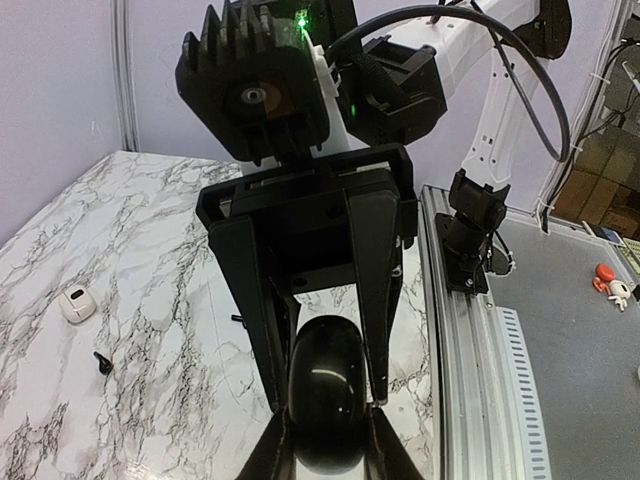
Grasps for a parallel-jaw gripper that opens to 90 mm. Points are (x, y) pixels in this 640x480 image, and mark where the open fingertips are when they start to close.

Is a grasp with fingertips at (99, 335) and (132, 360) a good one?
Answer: No

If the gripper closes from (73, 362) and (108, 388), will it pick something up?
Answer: No

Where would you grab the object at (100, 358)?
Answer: [[91, 365], [115, 358]]

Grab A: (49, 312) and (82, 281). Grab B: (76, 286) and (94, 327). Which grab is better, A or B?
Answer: B

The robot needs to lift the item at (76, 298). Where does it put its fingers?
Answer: [[59, 321], [100, 295]]

